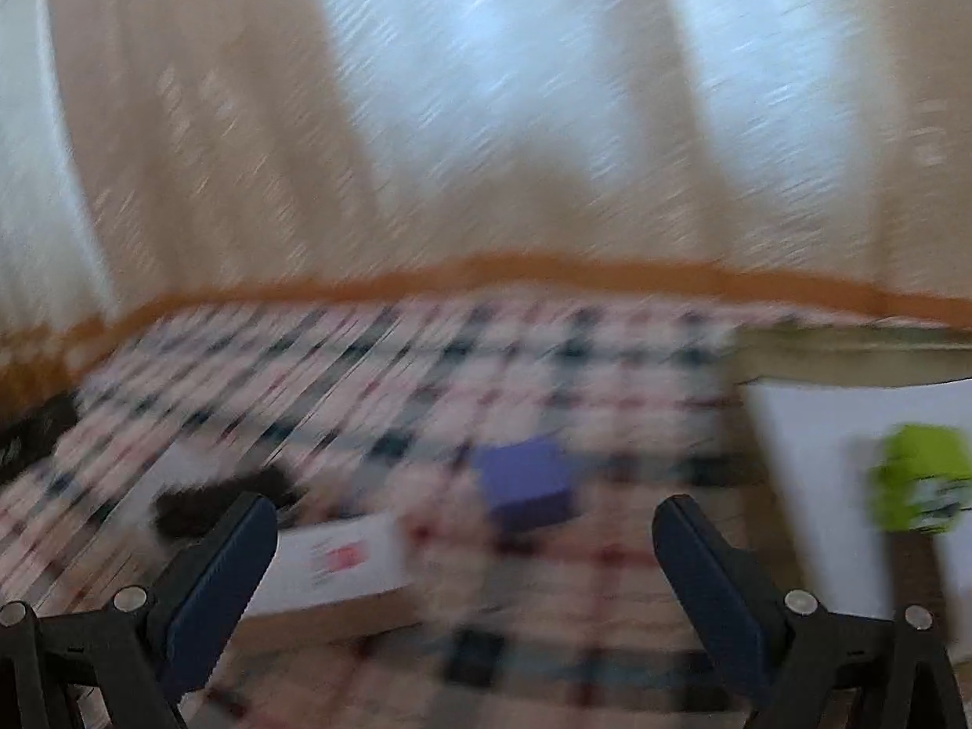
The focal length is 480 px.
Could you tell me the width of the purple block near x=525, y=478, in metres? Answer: About 0.038 metres.
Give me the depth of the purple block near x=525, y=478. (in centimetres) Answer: About 20.3 centimetres.
